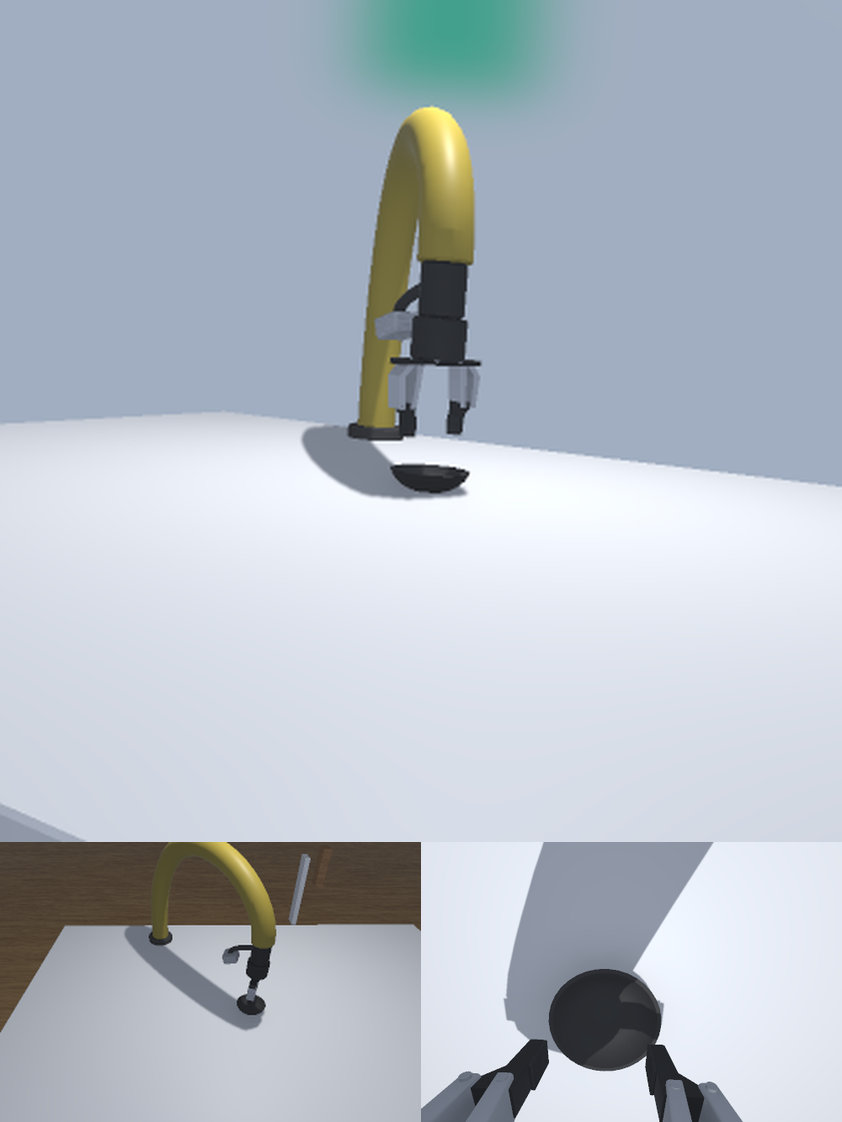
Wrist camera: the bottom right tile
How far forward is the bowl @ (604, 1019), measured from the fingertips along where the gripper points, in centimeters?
5.5 centimeters.
